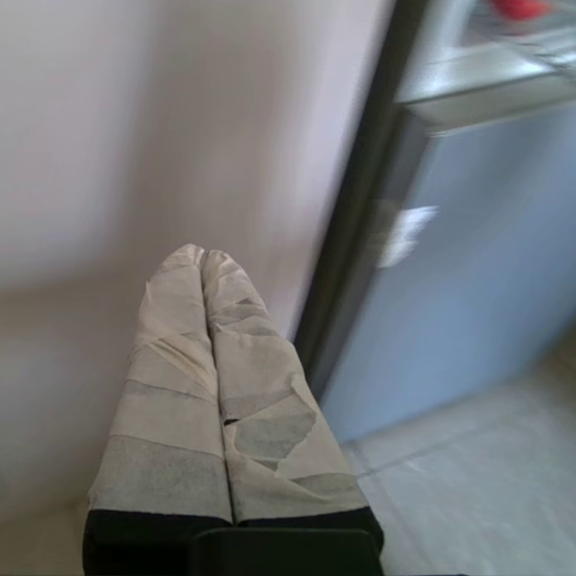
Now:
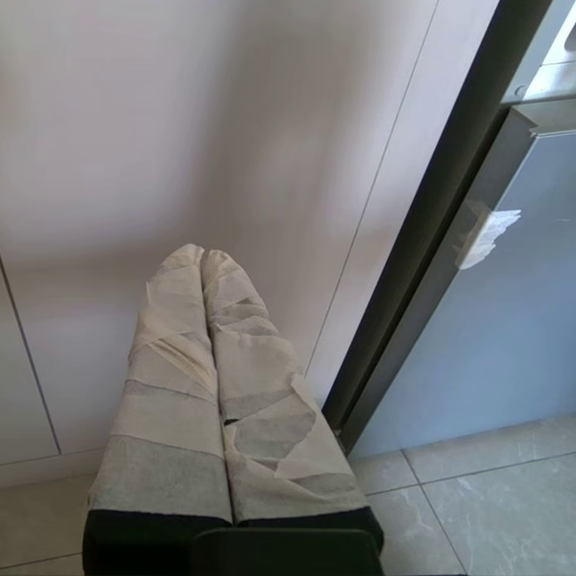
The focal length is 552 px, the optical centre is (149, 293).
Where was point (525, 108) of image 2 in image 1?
[417, 107]
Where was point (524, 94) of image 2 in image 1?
[414, 93]
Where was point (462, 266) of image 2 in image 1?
[387, 264]
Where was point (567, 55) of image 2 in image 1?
[450, 53]
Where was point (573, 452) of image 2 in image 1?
[506, 419]
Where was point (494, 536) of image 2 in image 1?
[444, 513]
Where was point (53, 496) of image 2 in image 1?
[3, 544]
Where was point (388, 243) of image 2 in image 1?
[308, 248]
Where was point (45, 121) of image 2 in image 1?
out of view
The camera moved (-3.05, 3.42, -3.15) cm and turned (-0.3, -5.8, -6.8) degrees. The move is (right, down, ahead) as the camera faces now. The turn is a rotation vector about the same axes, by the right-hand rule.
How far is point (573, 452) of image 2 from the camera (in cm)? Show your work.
In image 1: (506, 419)
Lens distortion: small
Corrected for the turn = (506, 419) rotated by (0.3, 5.8, 6.8) degrees = (571, 473)
Shift in y = 473 - 452 = 21 px
Pixels from centre = 473 - 293 = 180 px
Depth = (focal length × move down - pixels from centre × move ahead) / shift = (552 × 3.42 - 180 × (-3.15)) / 21 = (1887.84 - (-567)) / 21 = 2454.84 / 21 = 116.9 cm
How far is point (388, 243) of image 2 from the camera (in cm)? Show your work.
In image 1: (308, 248)
Lens distortion: small
Corrected for the turn = (308, 248) rotated by (0.3, 5.8, 6.8) degrees = (375, 267)
Shift in y = 267 - 243 = 24 px
Pixels from centre = 267 - 293 = -26 px
Depth = (focal length × move down - pixels from centre × move ahead) / shift = (552 × 3.42 - (-26) × (-3.15)) / 24 = (1887.84 - 81.9) / 24 = 1805.94 / 24 = 75.2 cm
